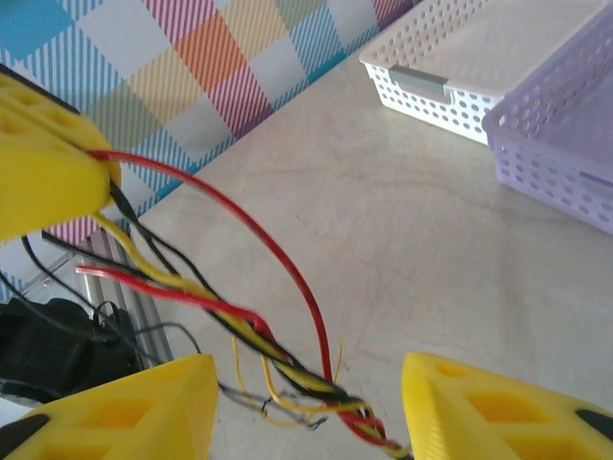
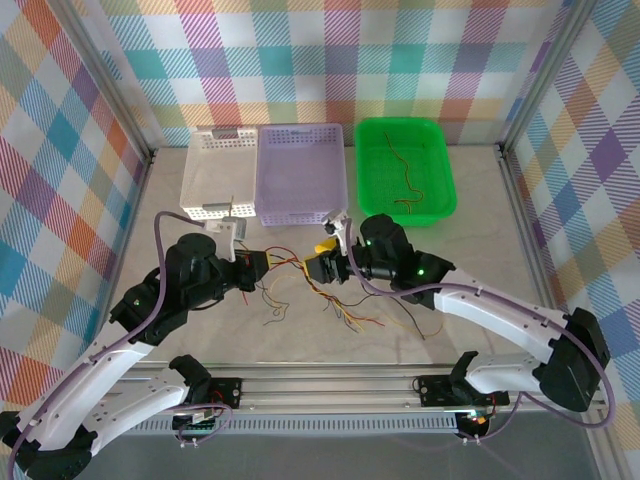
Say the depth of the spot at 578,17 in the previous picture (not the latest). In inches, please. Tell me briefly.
18.5 inches or so.
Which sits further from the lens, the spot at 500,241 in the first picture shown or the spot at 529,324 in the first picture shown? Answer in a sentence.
The spot at 500,241 in the first picture shown lies farther out.
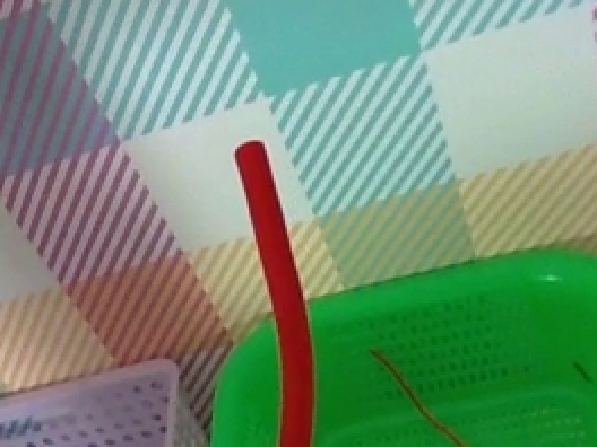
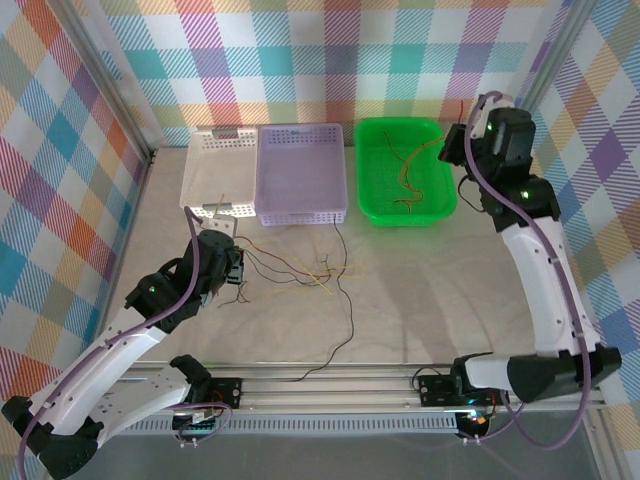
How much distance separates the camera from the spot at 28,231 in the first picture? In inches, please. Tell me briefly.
4.3 inches.
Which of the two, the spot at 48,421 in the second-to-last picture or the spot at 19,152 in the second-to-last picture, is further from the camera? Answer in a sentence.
That's the spot at 48,421 in the second-to-last picture.
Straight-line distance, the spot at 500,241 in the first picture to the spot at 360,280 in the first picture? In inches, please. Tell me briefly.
Estimated: 5.3 inches.
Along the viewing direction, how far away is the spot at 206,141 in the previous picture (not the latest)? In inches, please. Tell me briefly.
Estimated at 20.2 inches.
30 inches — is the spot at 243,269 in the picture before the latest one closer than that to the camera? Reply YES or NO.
YES
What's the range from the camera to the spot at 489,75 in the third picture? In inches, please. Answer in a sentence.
I'd estimate 19.2 inches.
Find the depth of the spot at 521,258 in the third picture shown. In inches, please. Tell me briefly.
Depth: 21.9 inches.
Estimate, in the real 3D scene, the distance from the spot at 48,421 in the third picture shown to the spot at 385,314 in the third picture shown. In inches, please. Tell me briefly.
Looks like 10.5 inches.
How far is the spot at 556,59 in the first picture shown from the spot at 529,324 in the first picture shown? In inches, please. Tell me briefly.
Straight line: 9.4 inches.
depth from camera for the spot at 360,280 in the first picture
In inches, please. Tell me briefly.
Close to 15.1 inches.
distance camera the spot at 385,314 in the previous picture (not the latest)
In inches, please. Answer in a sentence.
The camera is 22.5 inches from the spot at 385,314 in the previous picture (not the latest).
